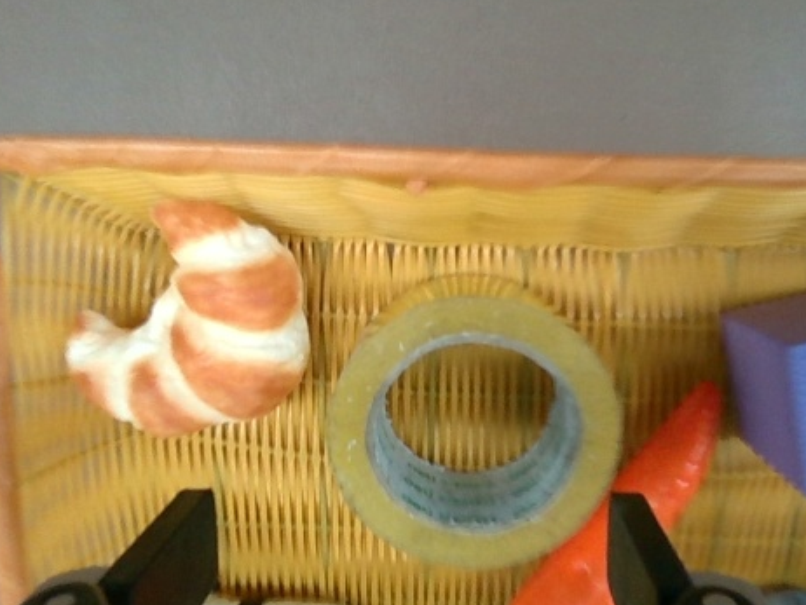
sideways offset the basket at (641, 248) vs gripper
(Unit: m) Just the number. Positive means right. 0.092
Horizontally speaking, is the tape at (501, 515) right of the tool tip? Return a boolean. True
Forward gap along the gripper's pointing direction between gripper tips and the basket in m? Just the number. 0.137
